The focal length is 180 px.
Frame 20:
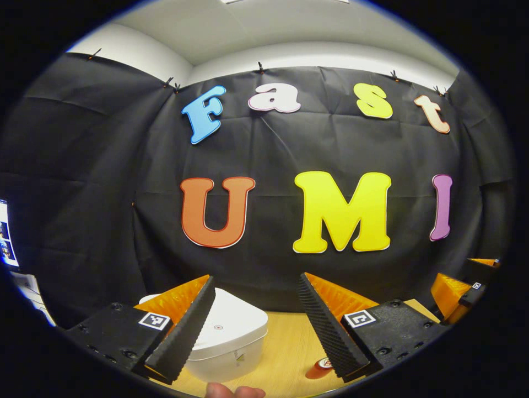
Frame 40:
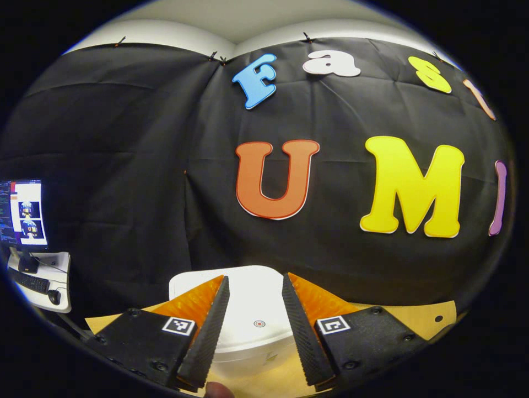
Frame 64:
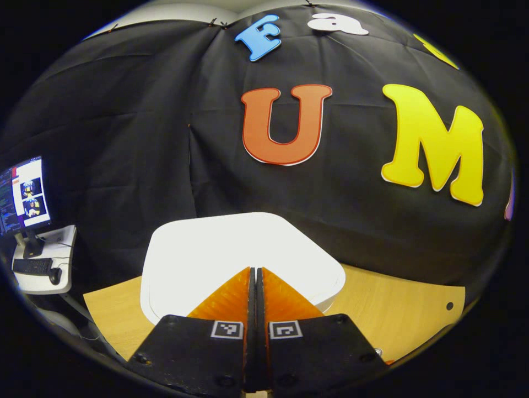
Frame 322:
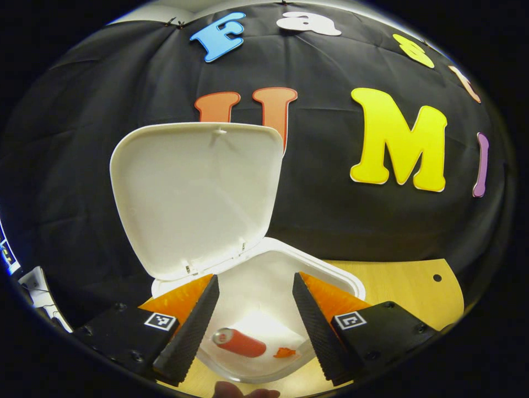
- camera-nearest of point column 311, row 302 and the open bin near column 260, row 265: point column 311, row 302
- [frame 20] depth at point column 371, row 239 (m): 0.492
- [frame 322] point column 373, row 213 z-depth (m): 0.426
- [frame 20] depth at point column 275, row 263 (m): 0.551
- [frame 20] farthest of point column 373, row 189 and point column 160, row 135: point column 160, row 135
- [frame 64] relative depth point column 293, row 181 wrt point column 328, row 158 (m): 0.075
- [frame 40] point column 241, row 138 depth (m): 0.670
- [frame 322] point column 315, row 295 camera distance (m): 0.098
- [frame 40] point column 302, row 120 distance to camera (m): 0.534
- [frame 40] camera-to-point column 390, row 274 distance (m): 0.374
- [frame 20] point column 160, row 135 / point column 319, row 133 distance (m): 0.757
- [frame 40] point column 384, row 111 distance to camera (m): 0.386
